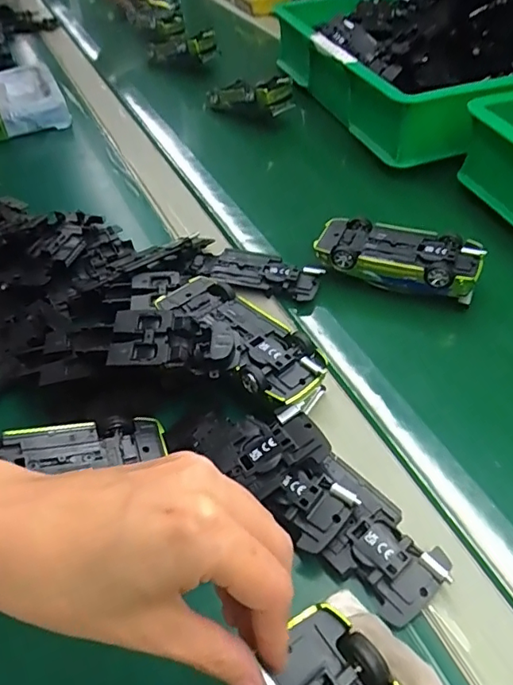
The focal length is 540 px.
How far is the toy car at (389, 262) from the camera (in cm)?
44.8
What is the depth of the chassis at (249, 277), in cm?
46.0
